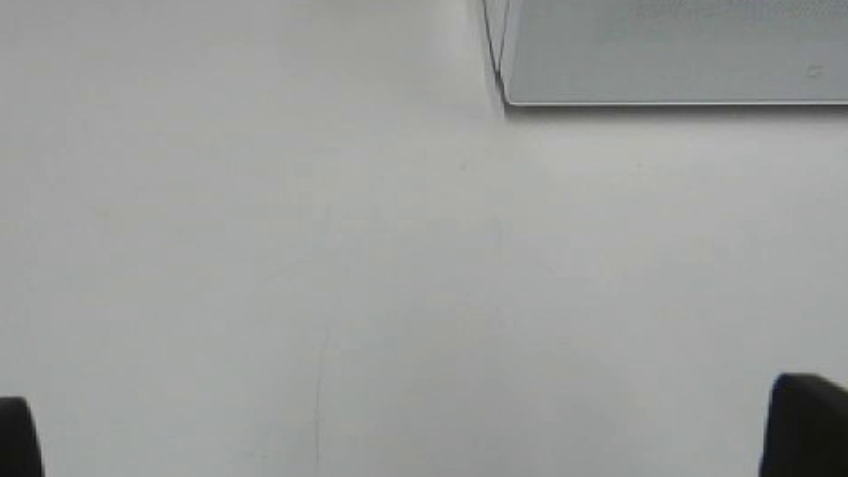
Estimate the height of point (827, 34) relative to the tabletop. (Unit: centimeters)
6.4
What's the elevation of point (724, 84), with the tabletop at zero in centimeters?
3.0
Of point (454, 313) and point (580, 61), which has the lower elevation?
point (454, 313)
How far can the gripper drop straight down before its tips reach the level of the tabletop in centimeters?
25.2
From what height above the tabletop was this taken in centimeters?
36.3
